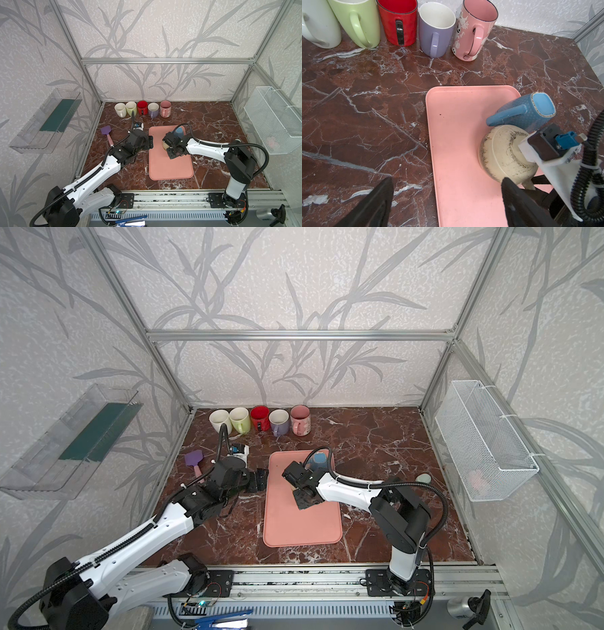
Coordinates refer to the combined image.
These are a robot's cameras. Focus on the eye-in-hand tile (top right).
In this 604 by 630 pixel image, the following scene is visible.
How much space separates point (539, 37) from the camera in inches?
21.39

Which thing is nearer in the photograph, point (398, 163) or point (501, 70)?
point (398, 163)

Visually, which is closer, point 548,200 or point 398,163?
point 548,200

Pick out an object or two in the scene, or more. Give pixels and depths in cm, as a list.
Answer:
- tray (454, 121): 29.6 cm
- blue mug (529, 111): 23.8 cm
- cream mug (503, 153): 20.9 cm

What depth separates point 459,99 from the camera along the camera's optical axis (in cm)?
32.2

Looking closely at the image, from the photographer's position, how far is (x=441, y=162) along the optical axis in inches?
10.08

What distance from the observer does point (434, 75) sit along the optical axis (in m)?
0.334

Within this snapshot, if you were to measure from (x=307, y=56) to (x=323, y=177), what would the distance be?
0.246 m

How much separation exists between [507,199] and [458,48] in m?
0.341

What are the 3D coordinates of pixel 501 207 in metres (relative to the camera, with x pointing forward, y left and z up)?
(0.255, -0.095, -0.173)

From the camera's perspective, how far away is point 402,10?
321 millimetres

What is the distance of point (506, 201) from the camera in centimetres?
9.0

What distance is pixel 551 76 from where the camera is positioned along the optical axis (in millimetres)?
463

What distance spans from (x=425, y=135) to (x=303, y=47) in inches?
12.95

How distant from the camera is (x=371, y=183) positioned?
0.216 metres

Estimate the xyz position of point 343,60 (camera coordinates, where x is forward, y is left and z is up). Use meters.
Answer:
(0.284, 0.252, 0.114)

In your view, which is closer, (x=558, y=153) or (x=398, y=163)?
(x=558, y=153)

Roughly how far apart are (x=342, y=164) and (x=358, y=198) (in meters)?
0.061
